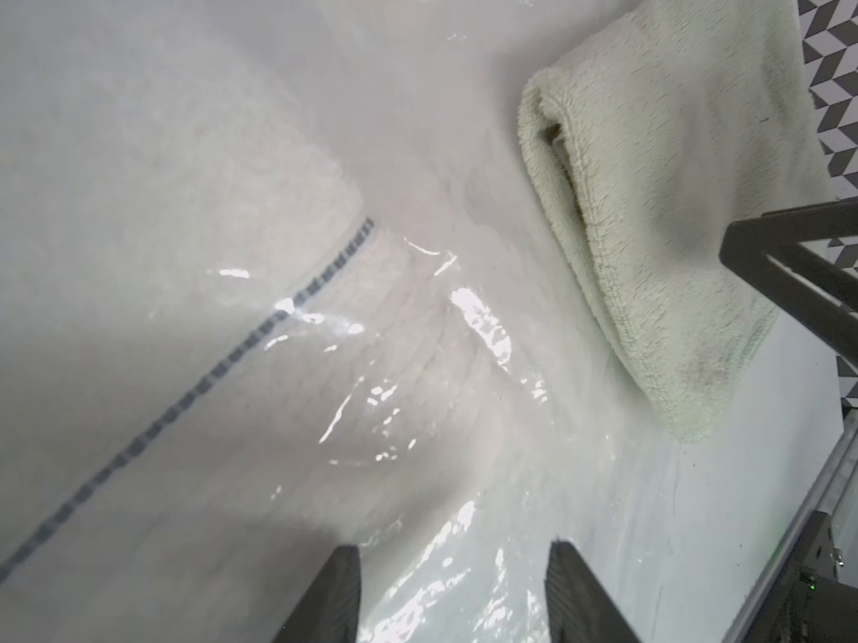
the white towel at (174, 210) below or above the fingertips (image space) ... above
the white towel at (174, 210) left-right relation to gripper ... left
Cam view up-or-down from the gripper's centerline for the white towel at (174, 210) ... up
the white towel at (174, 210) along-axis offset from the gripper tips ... 14 mm
